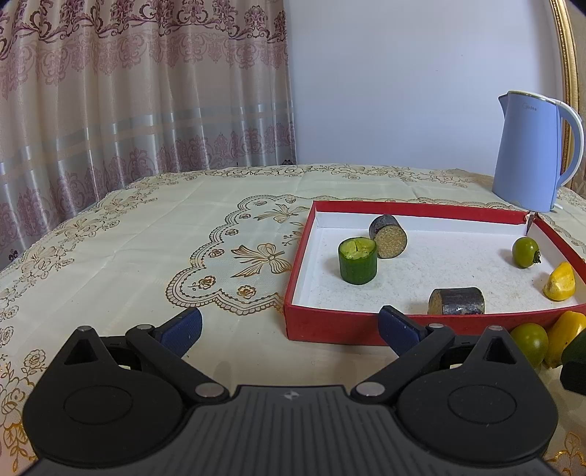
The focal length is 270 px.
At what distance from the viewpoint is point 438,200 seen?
0.401 m

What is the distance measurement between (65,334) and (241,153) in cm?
107.5

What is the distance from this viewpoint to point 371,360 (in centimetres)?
16.1

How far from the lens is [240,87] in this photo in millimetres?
1026

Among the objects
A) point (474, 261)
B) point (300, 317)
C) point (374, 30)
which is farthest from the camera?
point (374, 30)

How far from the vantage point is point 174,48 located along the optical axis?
0.735m

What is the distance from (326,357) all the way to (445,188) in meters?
0.452

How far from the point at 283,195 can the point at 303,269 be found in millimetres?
237

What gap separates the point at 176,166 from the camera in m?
0.924

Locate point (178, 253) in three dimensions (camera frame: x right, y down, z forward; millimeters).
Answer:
(-130, 11, 300)

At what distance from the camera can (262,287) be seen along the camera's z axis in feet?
0.779

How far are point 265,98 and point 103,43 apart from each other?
2.573ft

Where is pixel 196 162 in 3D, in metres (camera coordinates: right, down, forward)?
(-0.354, -0.303, 0.953)

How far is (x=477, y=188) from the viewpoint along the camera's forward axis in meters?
0.470

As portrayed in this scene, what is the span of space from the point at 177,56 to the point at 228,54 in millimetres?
232

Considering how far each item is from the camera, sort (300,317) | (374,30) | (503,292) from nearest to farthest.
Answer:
(300,317), (503,292), (374,30)

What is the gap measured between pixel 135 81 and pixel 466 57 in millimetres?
1215

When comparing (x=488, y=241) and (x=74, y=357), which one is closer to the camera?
(x=74, y=357)

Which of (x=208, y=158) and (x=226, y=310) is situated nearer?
(x=226, y=310)

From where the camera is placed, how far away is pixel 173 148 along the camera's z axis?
2.904ft

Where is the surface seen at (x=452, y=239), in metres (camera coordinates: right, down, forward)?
(0.191, -0.005, 0.285)

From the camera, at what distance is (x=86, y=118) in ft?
1.809

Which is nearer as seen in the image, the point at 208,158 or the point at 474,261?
the point at 474,261
